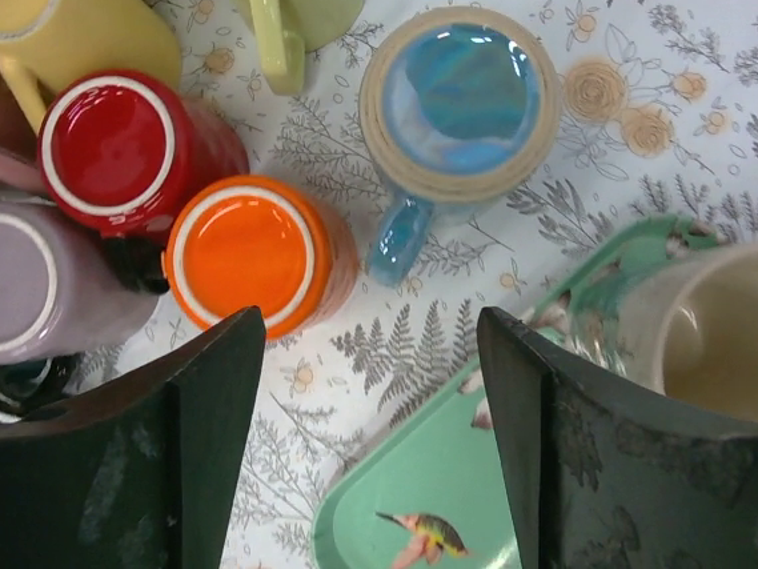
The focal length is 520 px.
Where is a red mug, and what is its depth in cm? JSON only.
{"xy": [129, 149], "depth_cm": 25.6}
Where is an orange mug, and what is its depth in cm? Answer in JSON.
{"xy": [253, 241], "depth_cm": 25.2}
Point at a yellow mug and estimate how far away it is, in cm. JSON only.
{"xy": [57, 21], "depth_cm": 24.6}
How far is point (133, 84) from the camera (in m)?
0.256
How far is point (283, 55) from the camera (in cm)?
27.8
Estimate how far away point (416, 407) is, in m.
0.324
